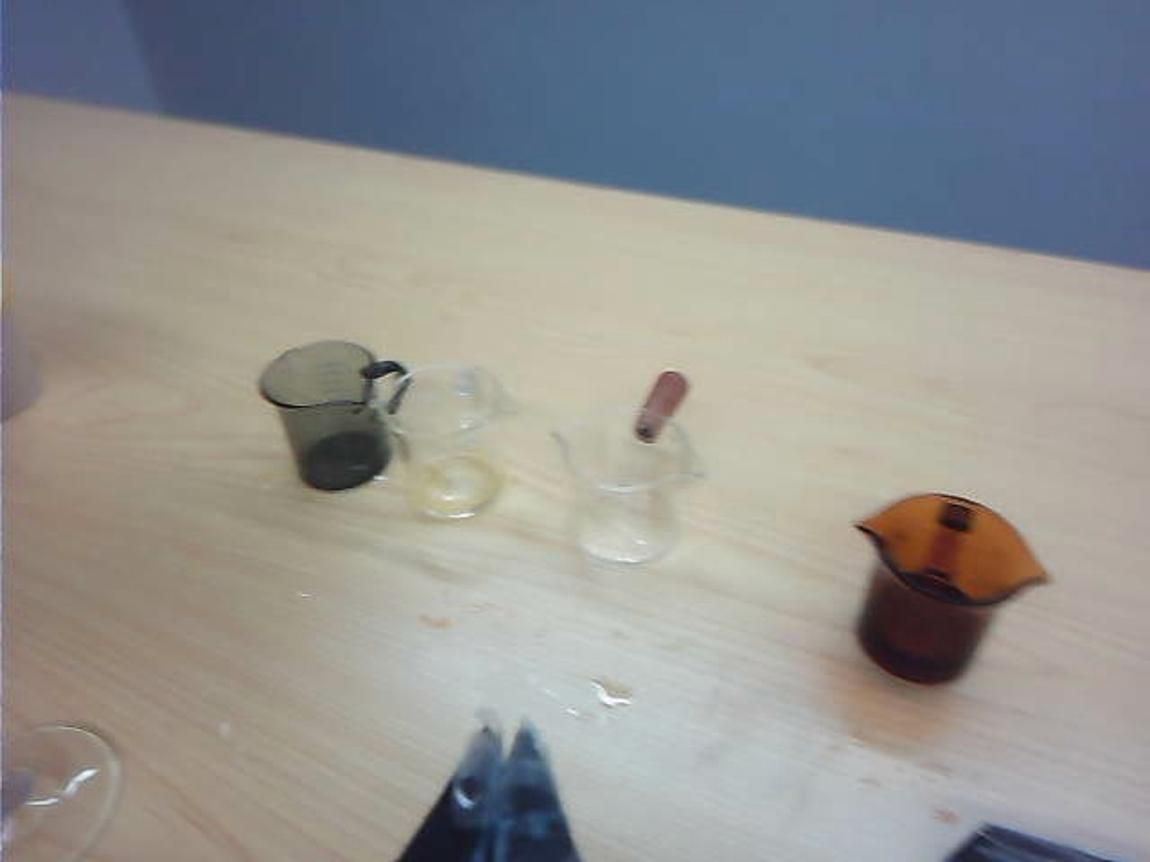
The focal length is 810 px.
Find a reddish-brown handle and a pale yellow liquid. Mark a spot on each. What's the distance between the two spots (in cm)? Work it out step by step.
Reddish-brown handle: at (669, 390), depth ≈ 43.9 cm
Pale yellow liquid: at (450, 485), depth ≈ 44.8 cm
Difference across the image ≈ 13.0 cm
Depth difference = 44.8 - 43.9 = 0.9 cm
Distance = √(difference across the image² + depth difference²) = √(13.0² + 0.9²) = 13.0 cm
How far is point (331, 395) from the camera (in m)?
0.449
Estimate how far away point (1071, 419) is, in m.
0.479
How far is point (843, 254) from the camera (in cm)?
63.0
